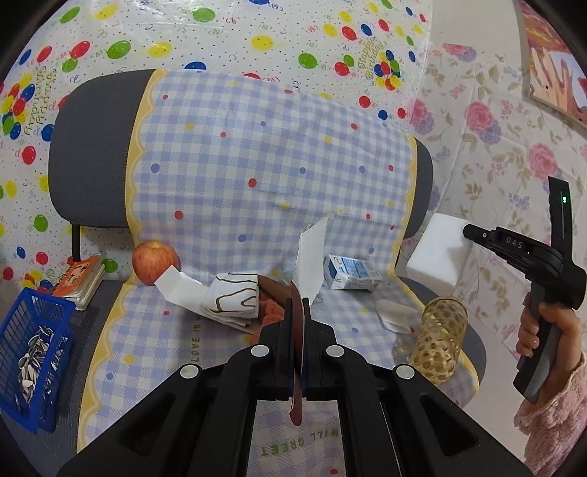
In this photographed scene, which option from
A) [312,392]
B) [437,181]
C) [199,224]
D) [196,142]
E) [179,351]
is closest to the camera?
[312,392]

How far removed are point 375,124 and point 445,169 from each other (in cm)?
36.6

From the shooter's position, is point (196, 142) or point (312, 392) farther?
point (196, 142)

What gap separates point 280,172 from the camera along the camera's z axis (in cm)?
35.8

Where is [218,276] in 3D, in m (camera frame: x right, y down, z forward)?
(-0.124, 0.044, 0.350)

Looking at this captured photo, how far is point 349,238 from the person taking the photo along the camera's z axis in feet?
1.544

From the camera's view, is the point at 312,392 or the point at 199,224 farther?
the point at 199,224

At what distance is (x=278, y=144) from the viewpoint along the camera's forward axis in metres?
0.338

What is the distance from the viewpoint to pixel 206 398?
0.198 ft

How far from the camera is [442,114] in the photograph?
1.811 feet

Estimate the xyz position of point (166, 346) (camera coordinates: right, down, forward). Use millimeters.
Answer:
(-156, 117, 225)

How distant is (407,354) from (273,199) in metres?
0.337

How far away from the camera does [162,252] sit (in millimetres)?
318

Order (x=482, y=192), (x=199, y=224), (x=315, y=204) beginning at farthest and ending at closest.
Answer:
(x=482, y=192) → (x=315, y=204) → (x=199, y=224)

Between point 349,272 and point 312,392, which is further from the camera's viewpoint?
point 349,272

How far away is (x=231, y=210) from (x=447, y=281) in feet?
1.074

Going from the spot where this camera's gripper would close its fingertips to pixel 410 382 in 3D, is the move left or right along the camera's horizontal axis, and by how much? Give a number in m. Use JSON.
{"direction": "right", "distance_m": 0.037}

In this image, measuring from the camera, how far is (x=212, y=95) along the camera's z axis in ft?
0.913

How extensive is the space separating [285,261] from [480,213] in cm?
59.7

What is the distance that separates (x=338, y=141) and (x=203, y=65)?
32.3 cm

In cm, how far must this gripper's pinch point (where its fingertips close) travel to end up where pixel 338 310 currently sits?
25.4

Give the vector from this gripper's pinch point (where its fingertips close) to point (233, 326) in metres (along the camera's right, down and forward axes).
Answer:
(-0.075, 0.059, 0.127)

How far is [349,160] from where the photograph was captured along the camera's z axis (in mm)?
405

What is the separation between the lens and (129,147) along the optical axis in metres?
0.251

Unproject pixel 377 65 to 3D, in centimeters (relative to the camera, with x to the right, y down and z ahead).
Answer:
(24.8, -55.8, 47.9)

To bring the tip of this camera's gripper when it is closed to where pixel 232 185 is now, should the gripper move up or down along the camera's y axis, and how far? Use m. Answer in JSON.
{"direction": "up", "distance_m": 0.135}
